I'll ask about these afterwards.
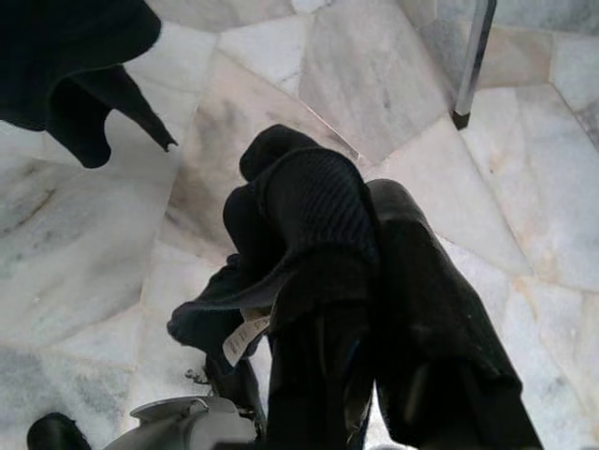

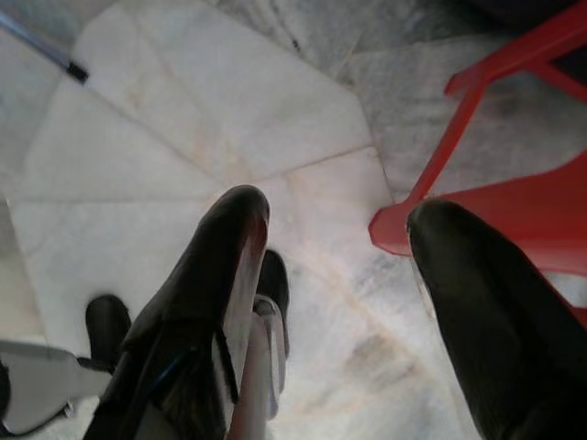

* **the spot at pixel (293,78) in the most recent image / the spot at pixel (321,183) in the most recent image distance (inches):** 7.4
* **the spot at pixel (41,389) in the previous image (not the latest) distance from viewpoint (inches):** 23.4
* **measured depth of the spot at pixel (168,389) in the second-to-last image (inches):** 23.9
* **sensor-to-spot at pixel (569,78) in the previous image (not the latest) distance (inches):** 30.1
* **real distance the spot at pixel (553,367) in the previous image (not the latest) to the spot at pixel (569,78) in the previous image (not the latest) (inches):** 22.3
